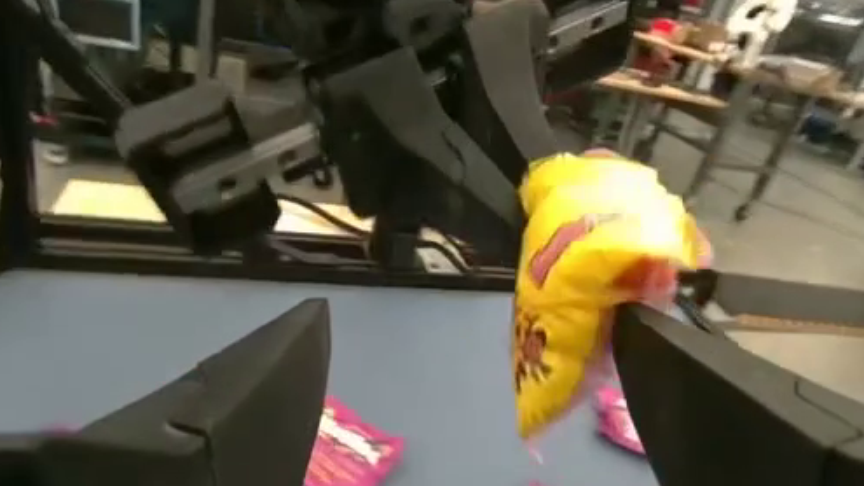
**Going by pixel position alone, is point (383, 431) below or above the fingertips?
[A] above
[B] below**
B

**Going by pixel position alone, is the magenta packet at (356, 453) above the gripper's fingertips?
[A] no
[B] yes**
A

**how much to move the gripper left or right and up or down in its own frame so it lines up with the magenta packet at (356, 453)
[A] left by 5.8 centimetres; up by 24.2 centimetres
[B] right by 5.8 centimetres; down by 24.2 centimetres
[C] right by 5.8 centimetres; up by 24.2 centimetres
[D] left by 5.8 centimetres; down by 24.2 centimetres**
D

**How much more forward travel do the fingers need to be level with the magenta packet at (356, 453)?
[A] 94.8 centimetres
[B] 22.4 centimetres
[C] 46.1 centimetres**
B

